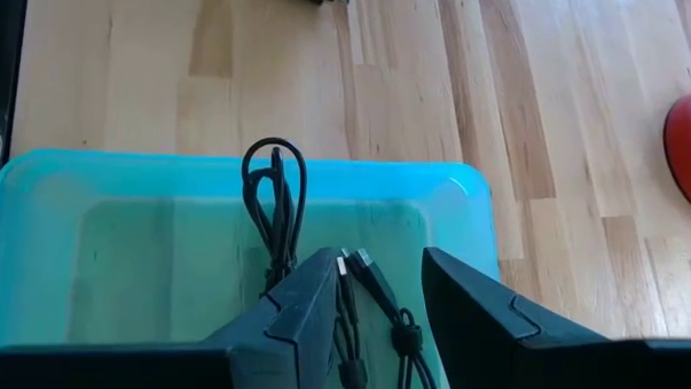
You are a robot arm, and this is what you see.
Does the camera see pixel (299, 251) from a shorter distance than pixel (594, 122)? Yes
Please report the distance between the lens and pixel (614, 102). 361 millimetres
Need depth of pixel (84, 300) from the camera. 217 millimetres
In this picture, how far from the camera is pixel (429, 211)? 280 millimetres
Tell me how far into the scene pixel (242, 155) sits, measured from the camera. 261 millimetres
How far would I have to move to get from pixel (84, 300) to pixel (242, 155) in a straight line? 129 millimetres
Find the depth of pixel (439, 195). 257 millimetres
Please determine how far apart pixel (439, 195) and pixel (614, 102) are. 244 millimetres
